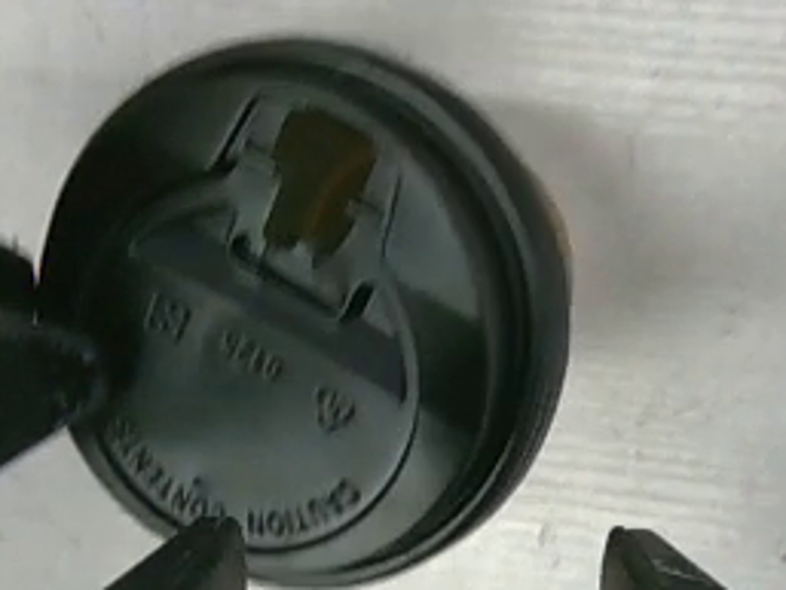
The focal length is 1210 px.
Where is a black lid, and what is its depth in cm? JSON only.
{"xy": [313, 267], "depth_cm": 18.0}
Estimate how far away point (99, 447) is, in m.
0.20
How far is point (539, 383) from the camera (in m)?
0.18
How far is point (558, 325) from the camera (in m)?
0.19
